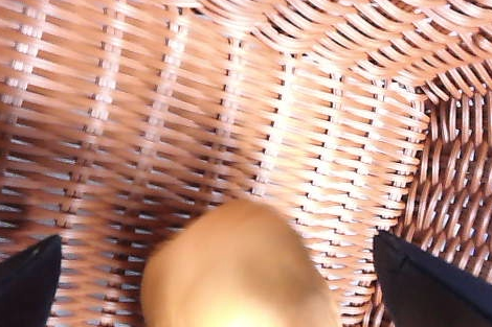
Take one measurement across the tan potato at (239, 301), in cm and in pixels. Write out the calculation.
Real size ≈ 5.6 cm
Edge pixels: (141, 301), (332, 301)
Size in the image = 332 - 141 = 191 px
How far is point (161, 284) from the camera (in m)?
0.139
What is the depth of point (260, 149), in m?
0.184
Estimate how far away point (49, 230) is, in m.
0.162
